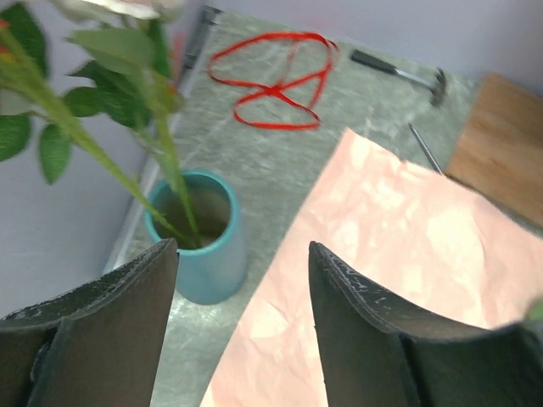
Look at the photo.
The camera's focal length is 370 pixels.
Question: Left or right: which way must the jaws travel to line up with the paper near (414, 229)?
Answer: Right

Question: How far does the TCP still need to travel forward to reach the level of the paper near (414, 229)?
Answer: 21.5 cm

